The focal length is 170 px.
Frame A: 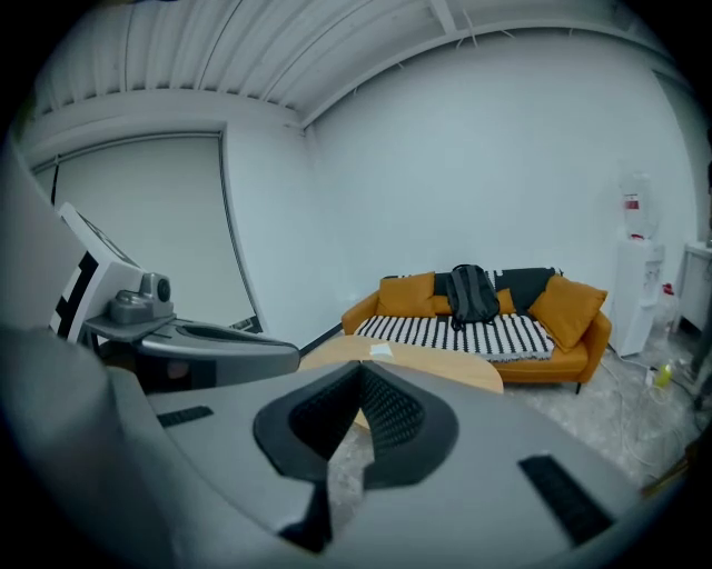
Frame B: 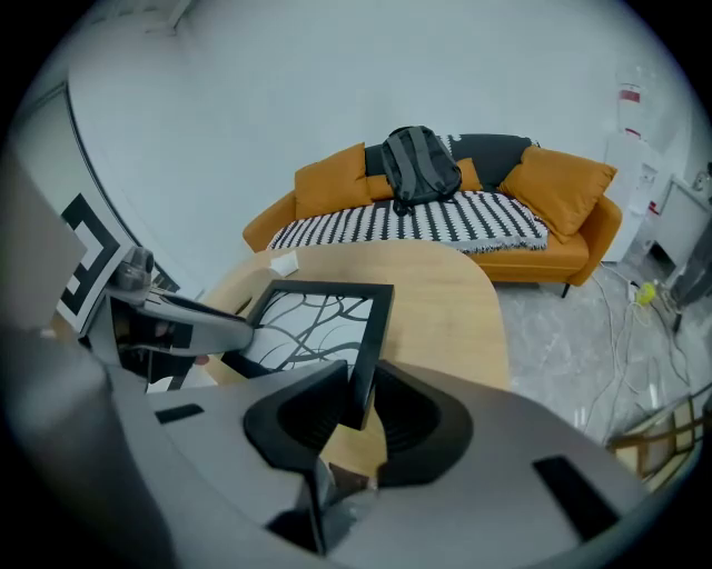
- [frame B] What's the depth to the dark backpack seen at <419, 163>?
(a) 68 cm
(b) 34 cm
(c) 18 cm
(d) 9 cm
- (a) 68 cm
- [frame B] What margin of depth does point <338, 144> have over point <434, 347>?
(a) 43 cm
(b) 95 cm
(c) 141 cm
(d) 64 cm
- (d) 64 cm
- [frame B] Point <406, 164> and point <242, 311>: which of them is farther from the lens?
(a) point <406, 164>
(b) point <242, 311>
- (a) point <406, 164>
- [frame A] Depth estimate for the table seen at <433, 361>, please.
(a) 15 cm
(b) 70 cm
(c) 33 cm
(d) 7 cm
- (b) 70 cm
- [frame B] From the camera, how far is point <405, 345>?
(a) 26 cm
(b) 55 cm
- (a) 26 cm
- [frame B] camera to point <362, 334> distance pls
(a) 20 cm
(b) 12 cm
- (b) 12 cm
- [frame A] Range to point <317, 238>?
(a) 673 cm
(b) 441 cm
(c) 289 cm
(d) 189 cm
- (d) 189 cm
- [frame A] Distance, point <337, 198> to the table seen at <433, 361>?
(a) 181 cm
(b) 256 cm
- (a) 181 cm
